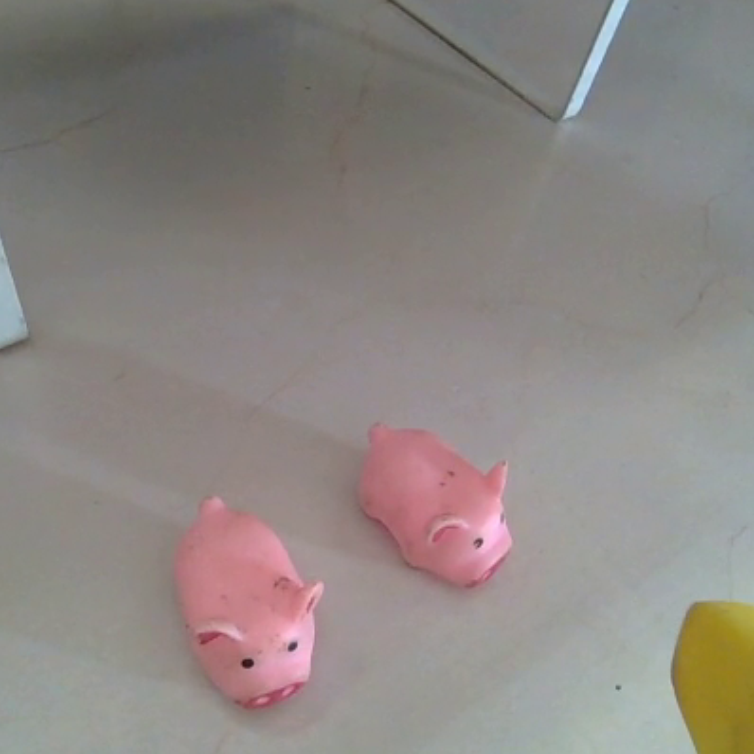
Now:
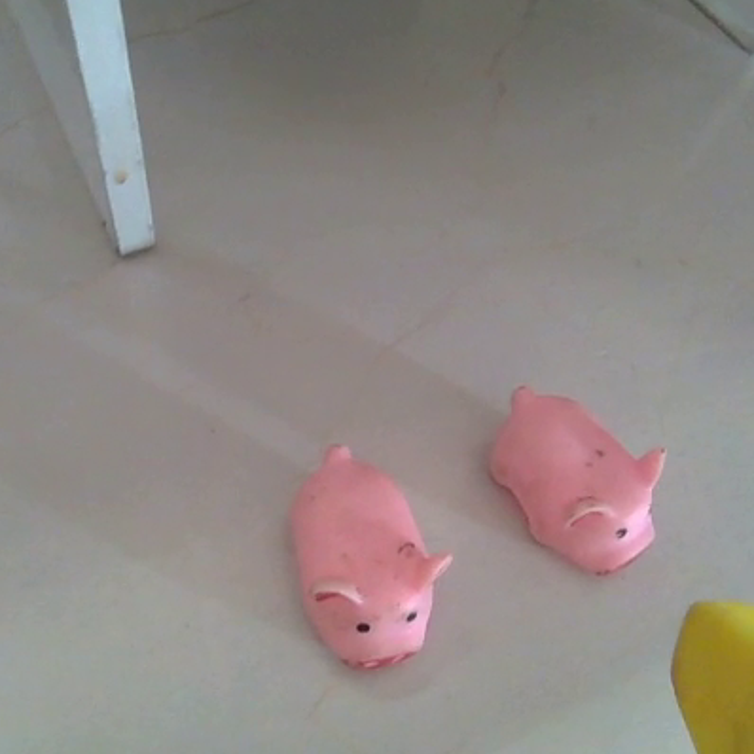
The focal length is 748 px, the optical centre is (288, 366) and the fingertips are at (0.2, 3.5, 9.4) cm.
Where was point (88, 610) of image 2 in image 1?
out of view
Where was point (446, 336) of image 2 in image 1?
[309, 389]
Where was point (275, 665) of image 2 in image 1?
[172, 718]
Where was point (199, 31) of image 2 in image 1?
[65, 140]
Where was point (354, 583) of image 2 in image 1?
[233, 621]
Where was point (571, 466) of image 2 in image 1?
[426, 489]
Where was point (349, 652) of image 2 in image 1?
[239, 691]
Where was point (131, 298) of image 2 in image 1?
[9, 389]
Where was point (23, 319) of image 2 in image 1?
out of view
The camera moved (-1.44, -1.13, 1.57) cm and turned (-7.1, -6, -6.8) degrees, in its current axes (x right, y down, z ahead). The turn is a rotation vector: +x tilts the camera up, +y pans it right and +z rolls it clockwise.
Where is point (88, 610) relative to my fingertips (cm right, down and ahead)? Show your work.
Same point in image 1: out of view, so can't triangulate
Estimated depth ~ 18.0 cm
Right of the camera = (x - centre x) * depth / focal length = (88 - 288) * 18.0 / 748 = -4.8 cm
Down from the camera = (y - centre y) * depth / focal length = (610 - 366) * 18.0 / 748 = 5.9 cm
Offset = (right, down, depth) - fingertips = (-4.8, 5.9, 18.0) - (0.2, 3.5, 9.4) = (-5.0, 2.4, 8.6) cm
Between the fingers? no
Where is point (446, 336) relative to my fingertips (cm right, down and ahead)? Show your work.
Same point in image 1: (309, 389)
Lens distortion: small
Without the rotation = (309, 389) rotated by (7.1, 6, 6.8) degrees = (391, 303)
Disparity in x = 391 - 446 = -55 px
Pixels from centre = 391 - 288 = 103 px
Depth = (focal length * move right - pixels from centre * move ahead) / disparity = (748 * (-1.44) - 103 * 1.57) / (-55) = (-1077.12 - 161.71) / (-55) = -1238.83 / (-55) = 22.5 cm
Right of the camera = (x - centre x) * depth / focal length = (446 - 288) * 22.5 / 748 = 4.8 cm
Down from the camera = (y - centre y) * depth / focal length = (336 - 366) * 22.5 / 748 = -0.9 cm
Offset = (right, down, depth) - fingertips = (4.8, -0.9, 22.5) - (0.2, 3.5, 9.4) = (4.6, -4.4, 13.1) cm
Between the fingers? no
